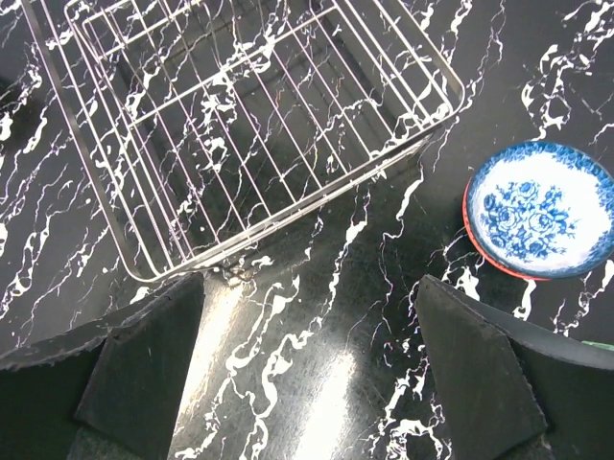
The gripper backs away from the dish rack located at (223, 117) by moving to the right.
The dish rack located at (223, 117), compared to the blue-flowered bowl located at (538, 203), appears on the left side in the image.
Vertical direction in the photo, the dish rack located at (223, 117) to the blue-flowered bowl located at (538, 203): down.
